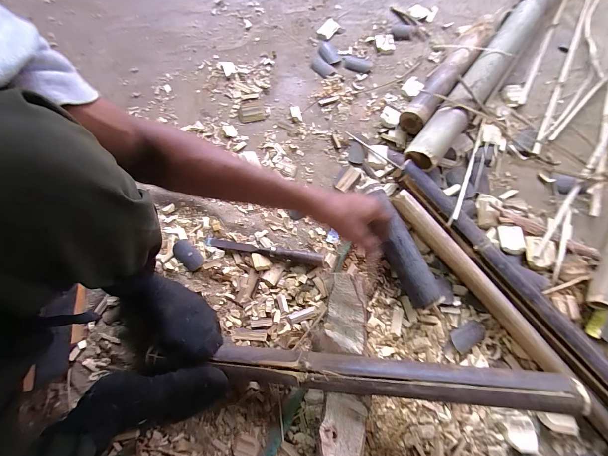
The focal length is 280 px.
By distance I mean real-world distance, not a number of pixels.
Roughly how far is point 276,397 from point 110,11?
103.3cm

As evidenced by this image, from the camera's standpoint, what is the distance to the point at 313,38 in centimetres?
75.4

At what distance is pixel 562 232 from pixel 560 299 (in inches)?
5.44

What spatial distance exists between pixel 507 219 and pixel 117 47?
1.023 meters

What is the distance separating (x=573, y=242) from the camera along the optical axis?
23.68 inches

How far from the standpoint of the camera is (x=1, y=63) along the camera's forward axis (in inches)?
5.65

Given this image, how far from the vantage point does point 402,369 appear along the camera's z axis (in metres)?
0.428

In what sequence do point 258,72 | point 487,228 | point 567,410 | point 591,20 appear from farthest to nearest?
point 591,20
point 258,72
point 487,228
point 567,410

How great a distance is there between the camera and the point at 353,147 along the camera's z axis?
2.167 feet

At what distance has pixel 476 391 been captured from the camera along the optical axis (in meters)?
0.399

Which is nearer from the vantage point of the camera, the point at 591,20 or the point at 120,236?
the point at 120,236

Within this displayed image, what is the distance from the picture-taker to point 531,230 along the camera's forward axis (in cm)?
60.2

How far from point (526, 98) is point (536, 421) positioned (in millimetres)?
707

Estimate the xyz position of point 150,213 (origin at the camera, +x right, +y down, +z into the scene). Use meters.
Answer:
(-0.131, -0.012, 0.232)

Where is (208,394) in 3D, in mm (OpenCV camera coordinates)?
(-158, 274, 447)

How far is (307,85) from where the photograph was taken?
711 millimetres

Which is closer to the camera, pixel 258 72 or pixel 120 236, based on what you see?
pixel 120 236

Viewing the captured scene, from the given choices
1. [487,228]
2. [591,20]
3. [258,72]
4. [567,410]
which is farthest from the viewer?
[591,20]

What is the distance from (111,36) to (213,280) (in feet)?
2.313

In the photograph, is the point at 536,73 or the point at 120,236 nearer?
the point at 120,236

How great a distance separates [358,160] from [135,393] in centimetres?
61.3

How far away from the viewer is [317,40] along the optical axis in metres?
0.756

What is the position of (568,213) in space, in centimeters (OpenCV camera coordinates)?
(56.2, -3.1, 61.6)
